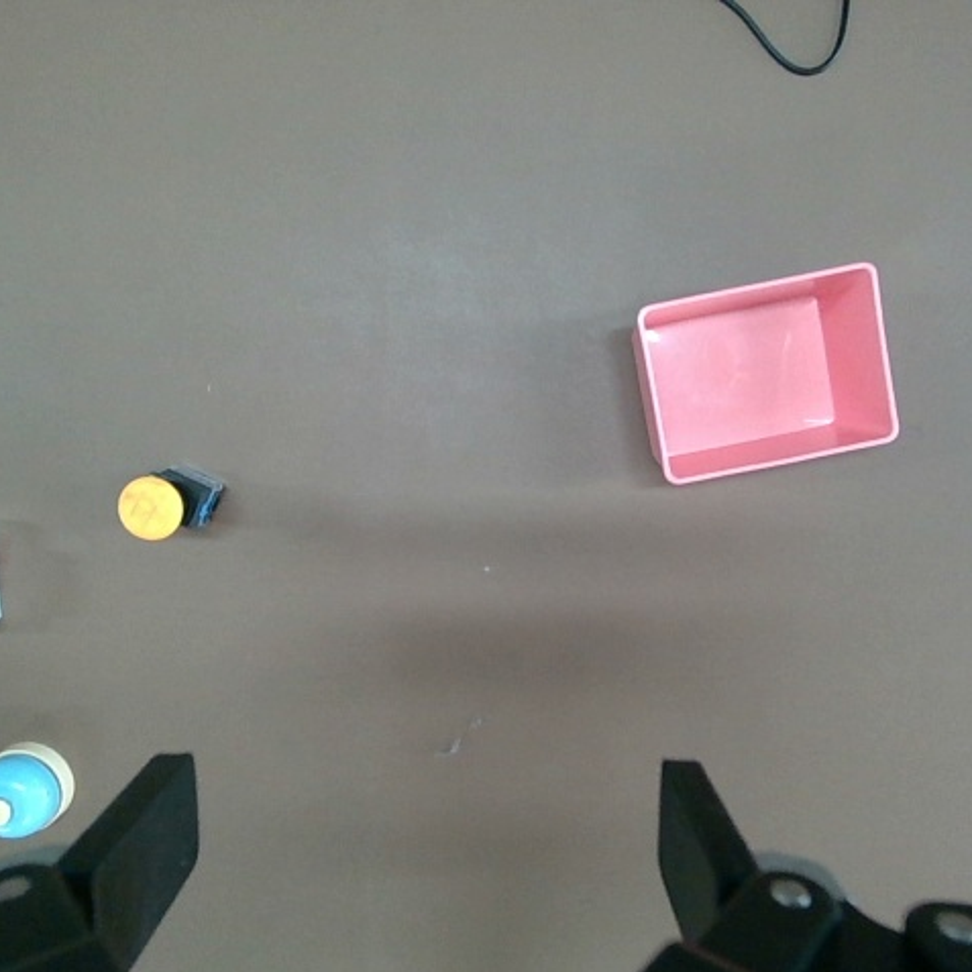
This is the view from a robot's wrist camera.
Would the test x < width / 2 evaluate to true for the yellow button near (149, 508)?
Options: yes | no
yes
Which direction of camera yaw, right or left, would take the pink box near (765, 375) farther from the middle of the image?
Options: left | right
left
